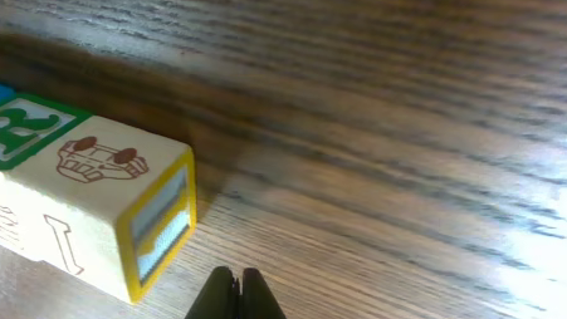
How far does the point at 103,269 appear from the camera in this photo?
0.087 meters

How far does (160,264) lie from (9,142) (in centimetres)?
4.7

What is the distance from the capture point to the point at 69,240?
0.281ft

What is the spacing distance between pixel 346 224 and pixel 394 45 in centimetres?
4.2

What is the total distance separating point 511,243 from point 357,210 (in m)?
0.029

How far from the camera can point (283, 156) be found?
92 millimetres

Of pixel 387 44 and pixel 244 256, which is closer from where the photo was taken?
pixel 387 44

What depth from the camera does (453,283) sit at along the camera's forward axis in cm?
9.4

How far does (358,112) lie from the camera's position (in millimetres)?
80

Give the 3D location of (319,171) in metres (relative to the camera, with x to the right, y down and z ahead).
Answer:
(0.008, 0.002, 0.090)

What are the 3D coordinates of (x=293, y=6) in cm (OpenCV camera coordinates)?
(0.2, -2.8, 7.3)

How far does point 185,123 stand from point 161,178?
1.5cm

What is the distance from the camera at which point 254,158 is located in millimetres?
95

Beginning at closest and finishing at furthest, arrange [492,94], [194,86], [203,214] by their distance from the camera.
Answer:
[492,94]
[194,86]
[203,214]

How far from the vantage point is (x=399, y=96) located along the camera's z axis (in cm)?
7.5

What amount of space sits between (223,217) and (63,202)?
1.67 inches

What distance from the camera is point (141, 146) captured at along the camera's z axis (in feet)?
0.316

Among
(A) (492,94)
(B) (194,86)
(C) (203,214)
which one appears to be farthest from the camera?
(C) (203,214)

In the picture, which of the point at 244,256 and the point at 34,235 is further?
the point at 244,256

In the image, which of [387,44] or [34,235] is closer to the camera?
[387,44]

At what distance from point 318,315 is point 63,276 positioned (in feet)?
0.386

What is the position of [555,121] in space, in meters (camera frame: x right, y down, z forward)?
(0.042, -0.006, 0.069)

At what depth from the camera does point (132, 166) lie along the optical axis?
0.295ft
